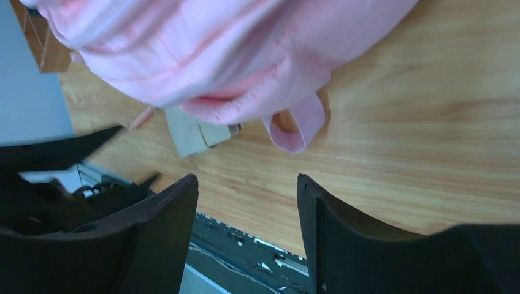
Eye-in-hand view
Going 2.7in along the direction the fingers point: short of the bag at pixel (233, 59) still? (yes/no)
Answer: no
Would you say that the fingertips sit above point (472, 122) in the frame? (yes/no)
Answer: no
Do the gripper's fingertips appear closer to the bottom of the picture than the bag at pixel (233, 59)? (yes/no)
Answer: yes
